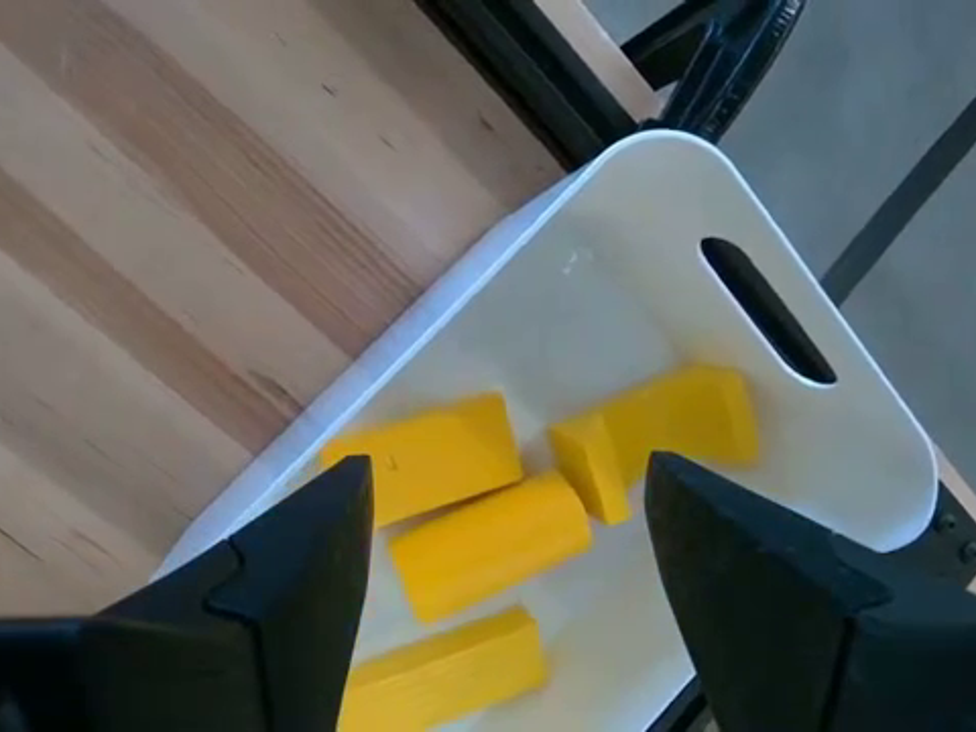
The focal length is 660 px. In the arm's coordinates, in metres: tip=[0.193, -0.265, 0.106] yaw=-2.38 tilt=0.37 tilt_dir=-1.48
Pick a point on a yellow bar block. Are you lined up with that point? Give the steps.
Yellow bar block: pixel (444, 454)
Spot straight below the gripper: (403, 399)
Gap right in the image ~ 0.011 m
Gap up in the image ~ -0.017 m
Image right, in the arm's axes = (cos(yaw), sin(yaw)) = (cos(-2.38), sin(-2.38)) = (-0.724, -0.690)
Image up, in the arm's axes = (-sin(yaw), cos(yaw)) = (0.690, -0.724)
Move = gap right * image right + gap up * image up = 0.011 * (-0.724, -0.690) + (-0.017) * (0.690, -0.724) = (-0.020, 0.005) m
New position = tip + move = (0.193, -0.265) + (-0.020, 0.005) = (0.173, -0.260) m
Length of the move = sqrt((-0.020)**2 + 0.005**2) = 0.021 m
Lined up (within 0.02 m)? 0.021 >= 0.02, so no
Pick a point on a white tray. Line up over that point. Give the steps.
White tray: pixel (584, 301)
Spot straight below the gripper: (403, 399)
Gap right in the image ~ 0.064 m
Gap up in the image ~ 0.033 m
Image right, in the arm's axes = (cos(yaw), sin(yaw)) = (cos(-2.38), sin(-2.38)) = (-0.724, -0.690)
Image up, in the arm's axes = (-sin(yaw), cos(yaw)) = (0.690, -0.724)
Move = gap right * image right + gap up * image up = 0.064 * (-0.724, -0.690) + 0.033 * (0.690, -0.724) = (-0.024, -0.068) m
New position = tip + move = (0.193, -0.265) + (-0.024, -0.068) = (0.169, -0.333) m
Length of the move = sqrt((-0.024)**2 + (-0.068)**2) = 0.072 m
Lined up to begin with (within 0.02 m)? 0.072 >= 0.02, so no
